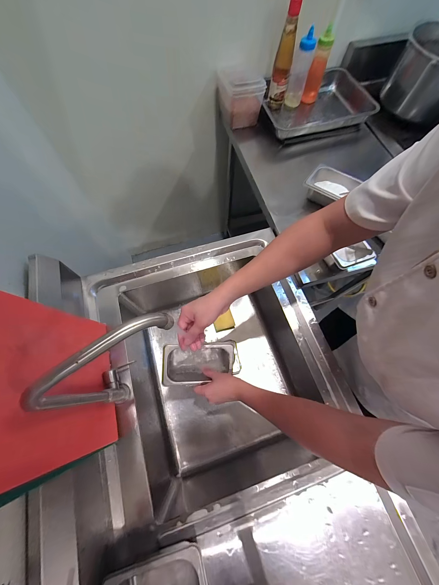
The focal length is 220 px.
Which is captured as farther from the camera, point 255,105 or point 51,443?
point 255,105

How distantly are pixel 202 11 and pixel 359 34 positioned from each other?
64.2cm

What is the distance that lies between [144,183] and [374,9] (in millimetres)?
1009

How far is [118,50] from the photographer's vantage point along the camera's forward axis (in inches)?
25.16

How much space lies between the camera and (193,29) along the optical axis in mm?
546

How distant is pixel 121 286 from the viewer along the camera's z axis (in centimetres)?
58.7

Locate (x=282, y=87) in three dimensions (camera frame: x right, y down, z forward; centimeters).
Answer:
(22.3, -72.4, 76.2)

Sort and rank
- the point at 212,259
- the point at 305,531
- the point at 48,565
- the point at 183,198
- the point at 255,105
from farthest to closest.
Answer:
1. the point at 183,198
2. the point at 255,105
3. the point at 212,259
4. the point at 305,531
5. the point at 48,565

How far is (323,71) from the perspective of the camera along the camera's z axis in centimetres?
77.4

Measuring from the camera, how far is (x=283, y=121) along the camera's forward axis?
2.847 ft

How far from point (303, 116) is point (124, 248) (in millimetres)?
1058

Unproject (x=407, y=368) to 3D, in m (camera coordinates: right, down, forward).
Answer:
(0.234, 0.094, 0.269)

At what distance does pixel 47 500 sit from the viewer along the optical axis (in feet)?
1.137

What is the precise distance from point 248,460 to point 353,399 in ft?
1.019

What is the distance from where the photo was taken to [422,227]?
260 mm

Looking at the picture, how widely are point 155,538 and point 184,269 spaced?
0.564 metres

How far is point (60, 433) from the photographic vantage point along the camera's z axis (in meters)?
0.338

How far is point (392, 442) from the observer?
0.845 feet

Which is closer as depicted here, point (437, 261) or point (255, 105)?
point (437, 261)

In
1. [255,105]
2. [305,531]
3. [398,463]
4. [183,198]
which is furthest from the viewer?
[183,198]

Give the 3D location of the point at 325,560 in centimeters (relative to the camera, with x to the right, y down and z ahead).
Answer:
(19.1, 48.3, 39.0)

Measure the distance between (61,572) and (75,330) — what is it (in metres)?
0.346

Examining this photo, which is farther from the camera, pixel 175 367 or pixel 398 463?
pixel 175 367
